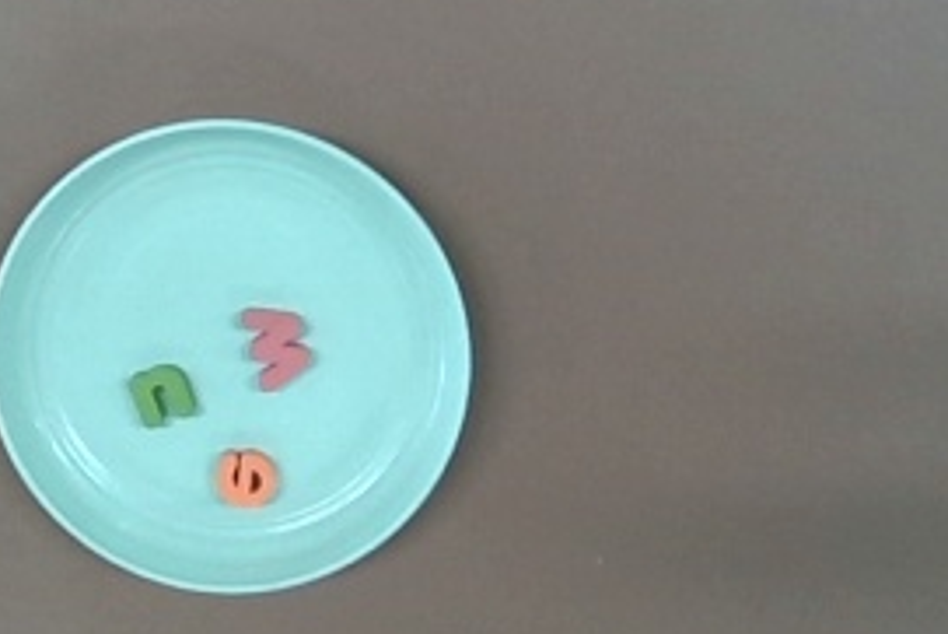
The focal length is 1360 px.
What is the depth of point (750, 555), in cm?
57.8
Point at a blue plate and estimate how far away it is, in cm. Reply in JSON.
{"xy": [197, 222], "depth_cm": 55.8}
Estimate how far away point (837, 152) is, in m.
0.546
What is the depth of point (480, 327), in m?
0.567
